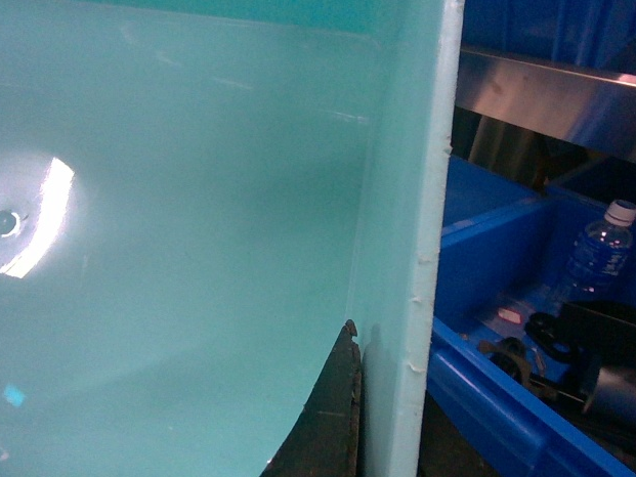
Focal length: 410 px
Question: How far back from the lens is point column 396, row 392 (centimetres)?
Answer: Point column 396, row 392 is at a depth of 6.5 cm.

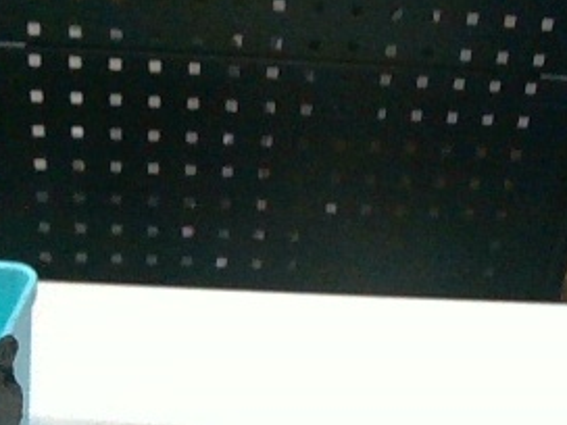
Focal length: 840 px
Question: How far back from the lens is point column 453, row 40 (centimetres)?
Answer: Point column 453, row 40 is at a depth of 79.5 cm.

